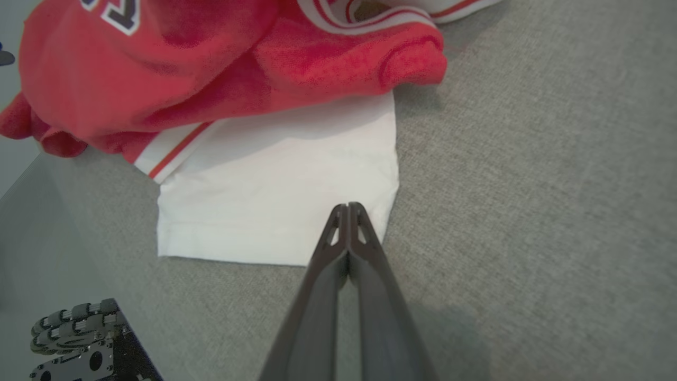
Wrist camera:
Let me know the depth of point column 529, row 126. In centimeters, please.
Around 10.1 centimeters.

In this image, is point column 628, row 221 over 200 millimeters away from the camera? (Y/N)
N

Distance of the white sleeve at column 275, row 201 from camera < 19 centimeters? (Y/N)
Y

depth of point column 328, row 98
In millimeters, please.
About 102 millimeters from the camera.

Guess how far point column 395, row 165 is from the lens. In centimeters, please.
Around 10.7 centimeters.

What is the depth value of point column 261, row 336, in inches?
Depth: 4.2 inches.

